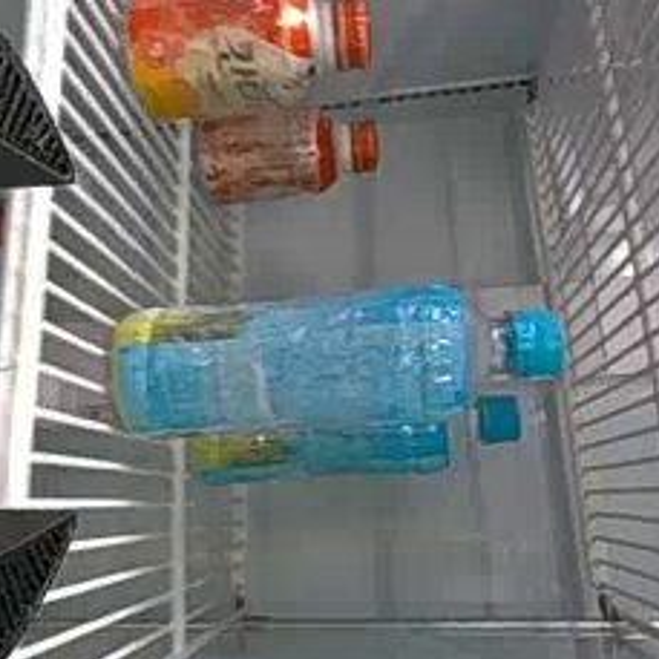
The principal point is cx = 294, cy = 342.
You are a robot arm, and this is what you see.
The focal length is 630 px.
The camera defines the axes x right, y down, z forward. What's the position of the bottle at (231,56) relative to it in centimetres? Answer: -3.2, -14.8, 32.1
